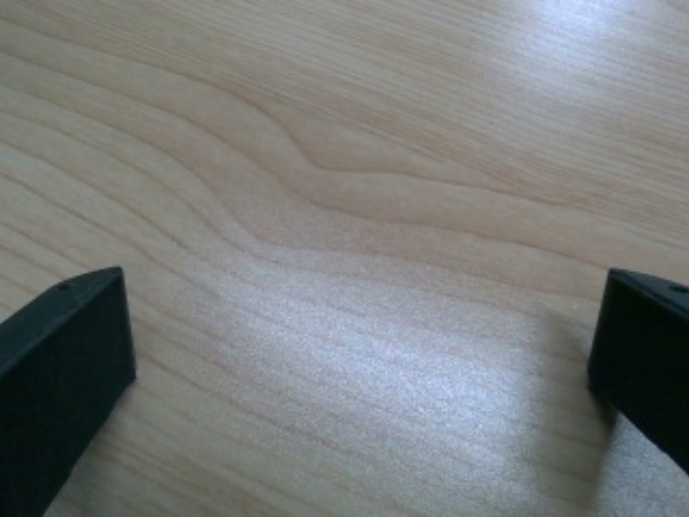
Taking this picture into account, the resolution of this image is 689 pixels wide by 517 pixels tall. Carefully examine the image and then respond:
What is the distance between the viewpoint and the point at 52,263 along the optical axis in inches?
4.13

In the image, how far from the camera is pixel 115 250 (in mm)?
107

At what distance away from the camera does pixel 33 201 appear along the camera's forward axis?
112 mm

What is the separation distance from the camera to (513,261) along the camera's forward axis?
0.111m

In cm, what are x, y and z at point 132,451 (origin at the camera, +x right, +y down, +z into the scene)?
(-4.1, 3.8, 8.9)

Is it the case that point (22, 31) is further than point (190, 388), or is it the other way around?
point (22, 31)

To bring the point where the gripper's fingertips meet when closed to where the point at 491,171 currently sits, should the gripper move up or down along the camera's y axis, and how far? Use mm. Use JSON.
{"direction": "up", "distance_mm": 29}

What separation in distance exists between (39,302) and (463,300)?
82mm

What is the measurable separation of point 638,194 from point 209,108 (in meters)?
0.114

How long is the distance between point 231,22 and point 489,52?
0.079 meters

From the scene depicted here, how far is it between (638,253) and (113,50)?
15.3cm

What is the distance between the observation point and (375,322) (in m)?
0.103

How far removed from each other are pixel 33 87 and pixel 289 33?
0.076 m

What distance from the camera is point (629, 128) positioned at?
0.428ft

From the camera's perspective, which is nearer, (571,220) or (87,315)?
(87,315)

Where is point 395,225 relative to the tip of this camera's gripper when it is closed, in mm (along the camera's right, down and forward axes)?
(10, -14, 1)

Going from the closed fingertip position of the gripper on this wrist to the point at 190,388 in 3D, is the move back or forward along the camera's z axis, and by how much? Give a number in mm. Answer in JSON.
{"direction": "back", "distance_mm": 18}

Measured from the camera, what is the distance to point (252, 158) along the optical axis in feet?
0.395

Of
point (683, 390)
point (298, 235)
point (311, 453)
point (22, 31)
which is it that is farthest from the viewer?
point (22, 31)

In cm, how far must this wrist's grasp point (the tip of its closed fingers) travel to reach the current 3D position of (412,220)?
2.1

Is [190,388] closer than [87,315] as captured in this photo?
No

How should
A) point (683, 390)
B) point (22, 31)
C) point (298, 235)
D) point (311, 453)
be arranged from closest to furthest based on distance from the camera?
point (683, 390) → point (311, 453) → point (298, 235) → point (22, 31)

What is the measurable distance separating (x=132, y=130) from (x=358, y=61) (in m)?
0.067

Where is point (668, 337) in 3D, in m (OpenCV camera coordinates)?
(0.048, 0.012, 0.072)

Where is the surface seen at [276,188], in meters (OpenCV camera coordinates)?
(-0.017, -0.018, 0.117)

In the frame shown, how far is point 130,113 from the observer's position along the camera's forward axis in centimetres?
12.5

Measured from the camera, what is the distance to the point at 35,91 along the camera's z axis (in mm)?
127
